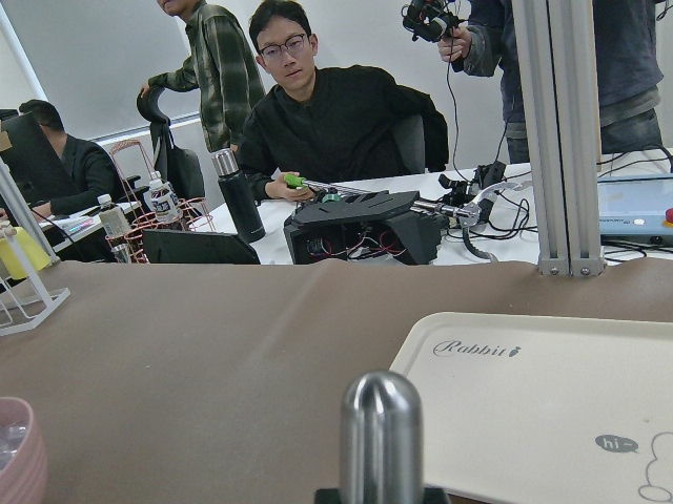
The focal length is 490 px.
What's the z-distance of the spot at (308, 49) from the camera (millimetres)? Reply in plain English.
That's 1545 mm.
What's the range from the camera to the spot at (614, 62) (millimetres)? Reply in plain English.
I'd say 1272 mm.
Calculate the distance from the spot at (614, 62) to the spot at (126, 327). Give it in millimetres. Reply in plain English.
It's about 1326 mm.
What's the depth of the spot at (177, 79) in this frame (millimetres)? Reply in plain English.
The camera is 2684 mm from the spot at (177, 79).
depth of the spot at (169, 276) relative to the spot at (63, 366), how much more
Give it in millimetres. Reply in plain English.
By about 207 mm.
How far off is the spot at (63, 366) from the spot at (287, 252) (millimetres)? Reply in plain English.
Roughly 555 mm.
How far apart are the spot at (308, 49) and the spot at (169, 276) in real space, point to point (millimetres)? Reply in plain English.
Estimated: 950 mm.
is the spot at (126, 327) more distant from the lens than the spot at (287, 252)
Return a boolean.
false
